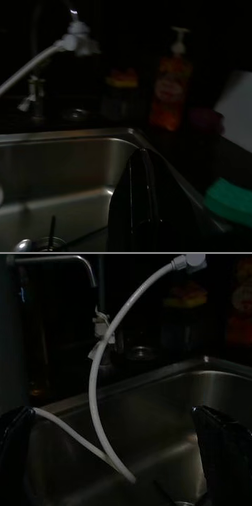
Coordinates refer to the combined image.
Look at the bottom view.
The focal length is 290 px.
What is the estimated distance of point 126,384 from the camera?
58.9cm

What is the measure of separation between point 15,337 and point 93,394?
13.6cm

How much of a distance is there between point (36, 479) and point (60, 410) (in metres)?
0.122

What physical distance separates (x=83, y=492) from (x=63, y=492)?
4.5cm

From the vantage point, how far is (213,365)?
711 mm

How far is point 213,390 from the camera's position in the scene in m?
0.686

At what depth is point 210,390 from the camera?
2.253 ft

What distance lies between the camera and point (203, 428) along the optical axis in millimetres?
103

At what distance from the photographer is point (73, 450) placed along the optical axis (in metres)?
0.519

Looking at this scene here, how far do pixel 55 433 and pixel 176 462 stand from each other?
1.005 ft

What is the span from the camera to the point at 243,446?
0.265ft

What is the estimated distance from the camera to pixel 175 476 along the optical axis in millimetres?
634

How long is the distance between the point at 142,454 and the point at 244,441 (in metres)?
0.584

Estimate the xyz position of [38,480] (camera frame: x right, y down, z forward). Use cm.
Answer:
(-14.4, 16.5, 46.0)

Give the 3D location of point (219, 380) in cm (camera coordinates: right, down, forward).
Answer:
(20.8, 0.1, 68.1)

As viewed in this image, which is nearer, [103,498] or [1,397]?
[1,397]

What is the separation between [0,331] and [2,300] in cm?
3.9

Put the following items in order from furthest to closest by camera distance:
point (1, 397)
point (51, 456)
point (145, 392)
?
point (145, 392), point (51, 456), point (1, 397)

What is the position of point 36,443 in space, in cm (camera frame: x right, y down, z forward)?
(-14.7, 10.4, 45.9)

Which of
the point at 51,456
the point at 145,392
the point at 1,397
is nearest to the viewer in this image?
the point at 1,397

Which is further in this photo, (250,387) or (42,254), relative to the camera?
(250,387)

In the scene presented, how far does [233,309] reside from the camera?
71.3 cm

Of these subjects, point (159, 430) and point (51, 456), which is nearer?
point (51, 456)
